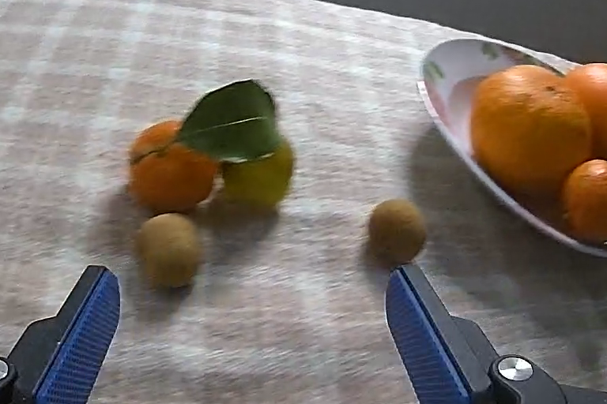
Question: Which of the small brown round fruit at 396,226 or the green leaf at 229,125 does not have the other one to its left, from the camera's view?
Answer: The green leaf.

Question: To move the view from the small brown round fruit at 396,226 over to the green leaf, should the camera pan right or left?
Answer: Left.

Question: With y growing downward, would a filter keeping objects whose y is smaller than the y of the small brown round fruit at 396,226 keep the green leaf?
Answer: Yes.

